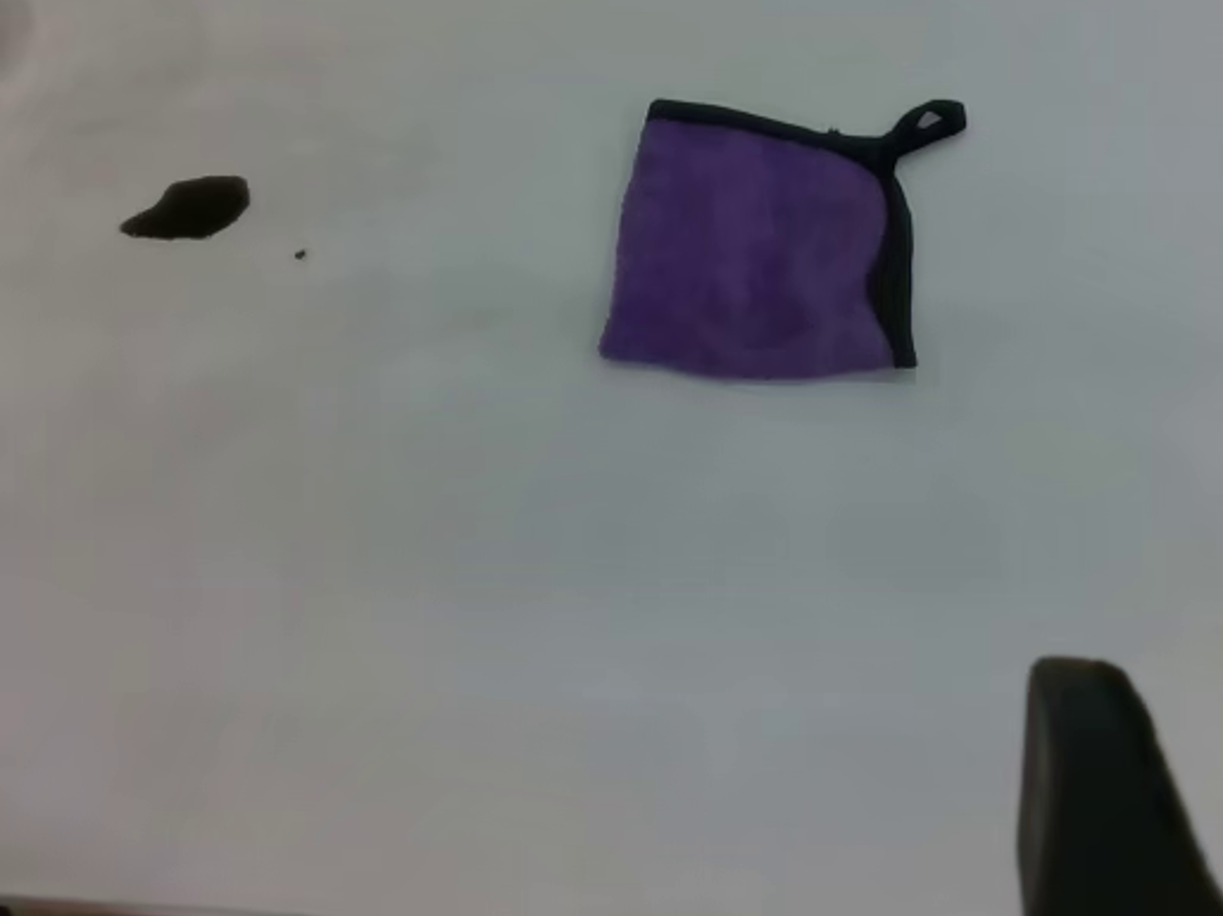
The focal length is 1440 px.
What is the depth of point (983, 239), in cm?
57.1
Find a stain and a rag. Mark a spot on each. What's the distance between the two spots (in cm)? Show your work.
Stain: at (184, 210), depth ≈ 58.0 cm
Rag: at (757, 243), depth ≈ 56.6 cm
Gap across the image ≈ 22.8 cm
Depth gap = 58.0 - 56.6 = 1.4 cm
Total distance = √(gap across the image² + depth gap²) = √(22.8² + 1.4²) = 22.8 cm
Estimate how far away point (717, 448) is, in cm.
52.6
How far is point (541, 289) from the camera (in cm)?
56.0
